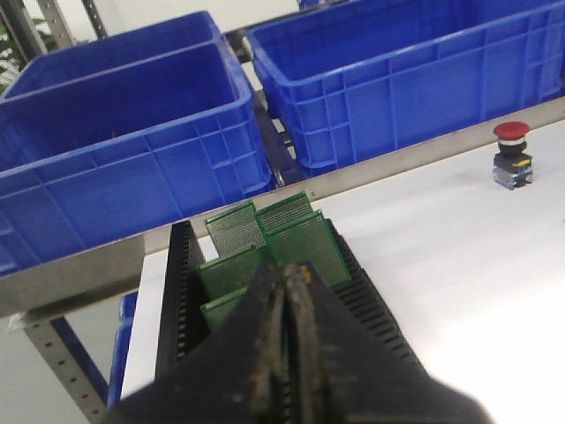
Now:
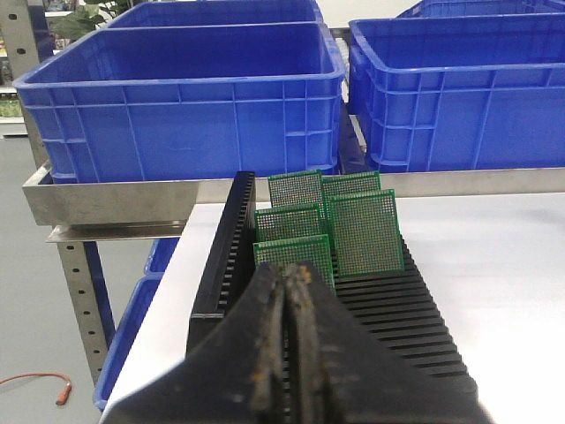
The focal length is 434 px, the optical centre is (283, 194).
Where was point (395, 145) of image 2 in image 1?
[319, 147]
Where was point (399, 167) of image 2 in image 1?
[329, 166]
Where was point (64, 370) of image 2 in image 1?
out of view
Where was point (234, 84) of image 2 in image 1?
[146, 136]
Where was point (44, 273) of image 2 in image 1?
[21, 343]
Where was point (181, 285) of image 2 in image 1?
[148, 353]
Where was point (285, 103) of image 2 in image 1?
[202, 140]
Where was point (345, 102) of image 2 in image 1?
[265, 108]
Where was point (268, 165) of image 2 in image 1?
[205, 198]
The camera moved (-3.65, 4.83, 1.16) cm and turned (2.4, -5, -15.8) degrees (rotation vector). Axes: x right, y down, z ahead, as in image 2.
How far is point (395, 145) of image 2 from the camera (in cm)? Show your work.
In image 1: (319, 147)
Lens distortion: small
Without the rotation = (319, 147) rotated by (-2.4, 5, 15.8) degrees = (366, 182)
Shift in y = 182 - 145 = 37 px
Pixels from centre = 182 - 194 = -12 px
Depth = (focal length · move down - pixels from centre · move ahead) / shift = (434 · 4.83 - (-12) · 1.16) / 37 = (2096.22 - (-13.92)) / 37 = 2110.14 / 37 = 57.0 cm
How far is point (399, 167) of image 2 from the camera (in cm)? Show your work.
In image 1: (329, 166)
Lens distortion: small
Without the rotation = (329, 166) rotated by (-2.4, 5, 15.8) degrees = (371, 203)
Shift in y = 203 - 167 = 36 px
Pixels from centre = 203 - 194 = 9 px
Depth = (focal length · move down - pixels from centre · move ahead) / shift = (434 · 4.83 - 9 · 1.16) / 36 = (2096.22 - 10.44) / 36 = 2085.78 / 36 = 57.9 cm
